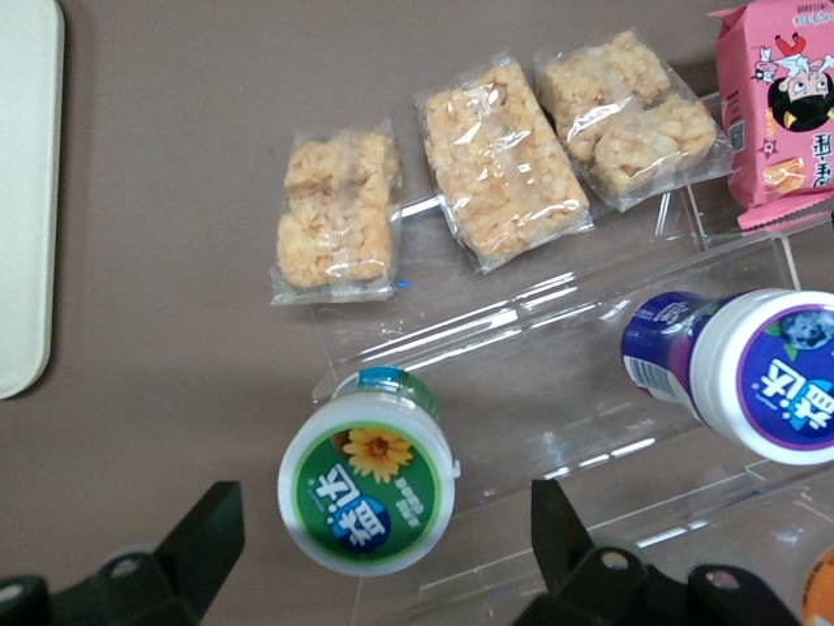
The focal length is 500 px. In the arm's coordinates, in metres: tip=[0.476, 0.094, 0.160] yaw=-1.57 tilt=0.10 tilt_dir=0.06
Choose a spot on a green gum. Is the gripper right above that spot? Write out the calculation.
Green gum: pixel (369, 484)
Spot straight below the gripper: (391, 486)
Gap right in the picture ≈ -0.007 m
Gap up in the picture ≈ 0.001 m
Picture right, in the arm's axes = (cos(yaw), sin(yaw)) = (cos(-1.57), sin(-1.57)) = (0.001, -1.000)
Picture up, in the arm's axes = (-sin(yaw), cos(yaw)) = (1.000, 0.001)
Move = gap right * picture right + gap up * picture up = -0.007 * (0.001, -1.000) + 0.001 * (1.000, 0.001) = (0.001, 0.007) m
New position = tip + move = (0.476, 0.094) + (0.001, 0.007) = (0.477, 0.101) m
Length of the move = sqrt(0.001^2 + 0.007^2) = 0.007 m
Lined up (within 0.02 m)? 0.007 < 0.02, so yes
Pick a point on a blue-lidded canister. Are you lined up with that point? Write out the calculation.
Blue-lidded canister: pixel (740, 372)
Spot straight below the gripper: (391, 486)
Gap right in the picture ≈ 0.108 m
Gap up in the picture ≈ 0.033 m
Picture right, in the arm's axes = (cos(yaw), sin(yaw)) = (cos(-1.57), sin(-1.57)) = (0.001, -1.000)
Picture up, in the arm's axes = (-sin(yaw), cos(yaw)) = (1.000, 0.001)
Move = gap right * picture right + gap up * picture up = 0.108 * (0.001, -1.000) + 0.033 * (1.000, 0.001) = (0.033, -0.108) m
New position = tip + move = (0.476, 0.094) + (0.033, -0.108) = (0.509, -0.014) m
Length of the move = sqrt(0.033^2 + (-0.108)^2) = 0.113 m
Lined up (within 0.02 m)? 0.113 >= 0.02, so no
